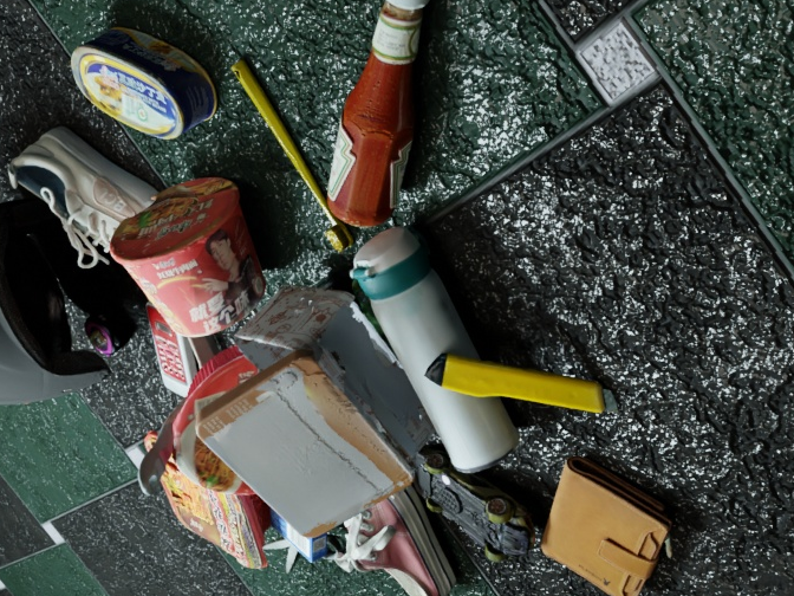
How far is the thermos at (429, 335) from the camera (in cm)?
95.5
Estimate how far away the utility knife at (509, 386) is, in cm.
91.2
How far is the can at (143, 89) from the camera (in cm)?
102.1
